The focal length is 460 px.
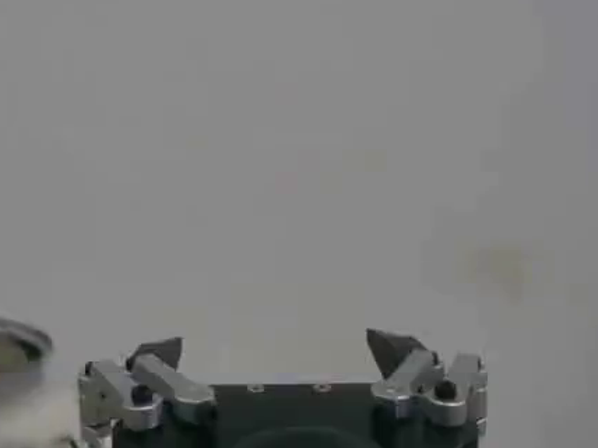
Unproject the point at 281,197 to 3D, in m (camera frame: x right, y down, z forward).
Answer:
(-0.024, -0.034, 0.590)

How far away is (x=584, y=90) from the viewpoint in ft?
1.85

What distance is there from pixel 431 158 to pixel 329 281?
0.20 metres

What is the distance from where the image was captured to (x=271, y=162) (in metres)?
0.60

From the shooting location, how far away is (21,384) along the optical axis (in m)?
0.28

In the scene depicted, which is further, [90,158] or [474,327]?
[90,158]

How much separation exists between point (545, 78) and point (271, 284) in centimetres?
40.9

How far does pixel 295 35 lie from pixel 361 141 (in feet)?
0.53

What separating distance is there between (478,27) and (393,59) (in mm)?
105

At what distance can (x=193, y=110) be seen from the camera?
2.015 feet

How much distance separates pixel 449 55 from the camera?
0.58 meters

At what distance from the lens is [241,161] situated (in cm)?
60.2

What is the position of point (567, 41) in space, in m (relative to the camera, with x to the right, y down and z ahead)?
(0.314, -0.214, 0.566)

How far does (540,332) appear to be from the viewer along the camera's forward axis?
553 mm

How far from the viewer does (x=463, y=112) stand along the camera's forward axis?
57.4cm

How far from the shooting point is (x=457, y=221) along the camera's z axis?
0.57 metres

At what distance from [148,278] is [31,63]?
37.1 centimetres

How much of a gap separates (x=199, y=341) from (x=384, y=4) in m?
0.49

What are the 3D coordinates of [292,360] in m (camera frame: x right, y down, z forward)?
(-0.009, 0.172, 0.571)
